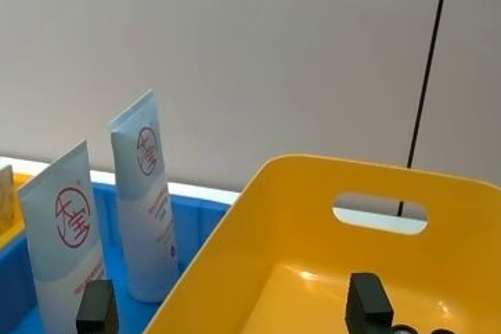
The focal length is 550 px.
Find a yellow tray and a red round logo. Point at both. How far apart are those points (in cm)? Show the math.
Yellow tray: at (251, 330), depth ≈ 43.6 cm
Red round logo: at (72, 205), depth ≈ 32.8 cm
Gap across the image ≈ 14.9 cm
Depth gap = 43.6 - 32.8 = 10.8 cm
Total distance = √(gap across the image² + depth gap²) = √(14.9² + 10.8²) = 18.4 cm
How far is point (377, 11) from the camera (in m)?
0.485
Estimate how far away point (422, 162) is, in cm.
54.7
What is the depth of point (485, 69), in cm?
48.0
